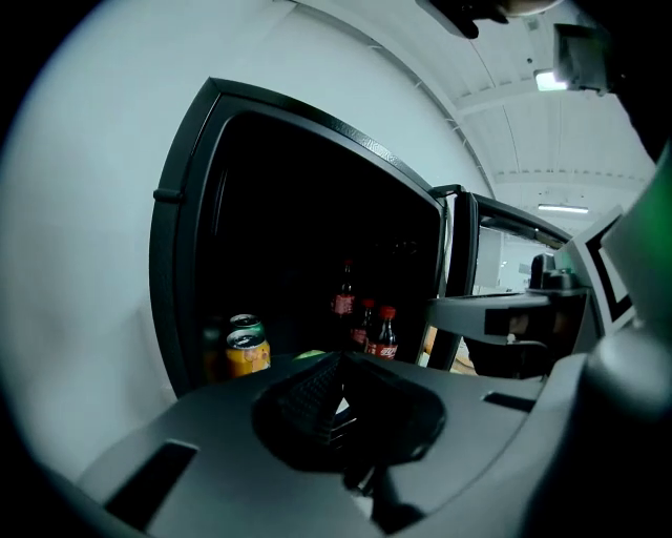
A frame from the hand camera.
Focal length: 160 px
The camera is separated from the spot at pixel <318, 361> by 8.4 centimetres.
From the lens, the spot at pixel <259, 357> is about 18.1 centimetres away.
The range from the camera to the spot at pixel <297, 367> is 7.4 centimetres.
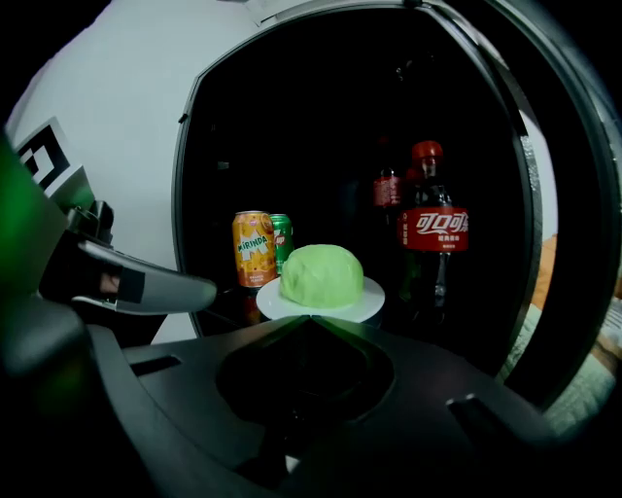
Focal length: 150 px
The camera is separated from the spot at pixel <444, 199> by 8.0 centimetres.
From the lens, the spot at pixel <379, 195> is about 20.0 centimetres away.
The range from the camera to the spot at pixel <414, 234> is 9.7 centimetres.
